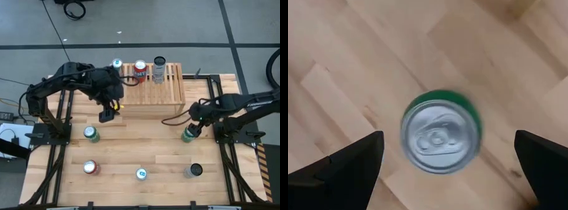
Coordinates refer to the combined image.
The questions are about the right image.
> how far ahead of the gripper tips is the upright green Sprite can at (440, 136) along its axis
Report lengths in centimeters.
The gripper's remaining advance to be level with the upright green Sprite can at (440, 136) is 5.6 centimeters.
